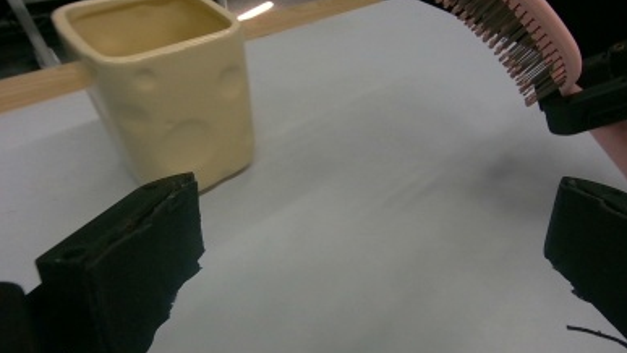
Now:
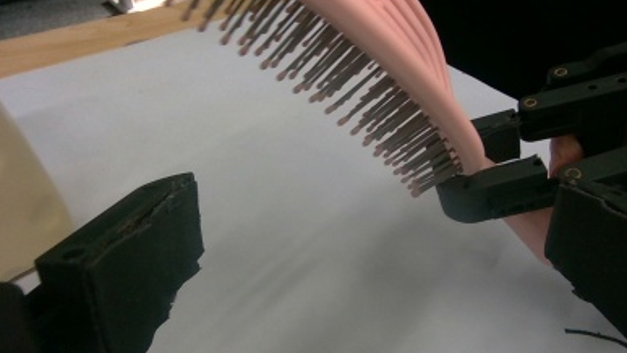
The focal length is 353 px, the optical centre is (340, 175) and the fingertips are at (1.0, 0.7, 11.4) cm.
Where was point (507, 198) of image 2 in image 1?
[599, 107]
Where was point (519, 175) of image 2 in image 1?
[610, 89]
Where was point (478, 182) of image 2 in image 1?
[577, 97]
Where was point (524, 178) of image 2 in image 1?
[613, 91]
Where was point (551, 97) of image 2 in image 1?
out of view
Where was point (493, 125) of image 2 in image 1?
[589, 63]
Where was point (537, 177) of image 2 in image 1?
[623, 89]
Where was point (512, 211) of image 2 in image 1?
[604, 117]
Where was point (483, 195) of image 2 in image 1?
[581, 107]
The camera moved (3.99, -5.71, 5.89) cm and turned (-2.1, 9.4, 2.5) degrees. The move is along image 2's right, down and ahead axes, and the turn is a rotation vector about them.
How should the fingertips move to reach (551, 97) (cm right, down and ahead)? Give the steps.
In image 1: out of view, so can't triangulate
Estimated depth ≈ 15.1 cm
Right of the camera = (x - centre x) × depth / focal length = (551 - 340) × 15.1 / 353 = 9.0 cm
Down from the camera = (y - centre y) × depth / focal length = (97 - 175) × 15.1 / 353 = -3.3 cm
From the fingertips = (right, down, depth) - fingertips = (9.0, -3.3, 15.1) - (1.0, 0.7, 11.4) = (8.0, -4.0, 3.7) cm
Between the fingers? no
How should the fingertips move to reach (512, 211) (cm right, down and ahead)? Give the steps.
In image 1: (604, 117)
Lens distortion: small
With the camera's turn undone = (604, 117) rotated by (2.1, -9.4, -2.5) degrees = (522, 101)
Disparity in y = 101 - 211 = -110 px
Pixels from centre = 101 - 175 = -74 px
Depth = (focal length × move down - pixels from centre × move ahead) / disparity = (353 × (-5.71) - (-74) × 5.89) / (-110) = (-2015.63 - (-435.86)) / (-110) = -1579.77 / (-110) = 14.4 cm
Right of the camera = (x - centre x) × depth / focal length = (512 - 340) × 14.4 / 353 = 7.0 cm
Down from the camera = (y - centre y) × depth / focal length = (211 - 175) × 14.4 / 353 = 1.5 cm
From the fingertips = (right, down, depth) - fingertips = (7.0, 1.5, 14.4) - (1.0, 0.7, 11.4) = (6.0, 0.8, 3.0) cm
Between the fingers? no
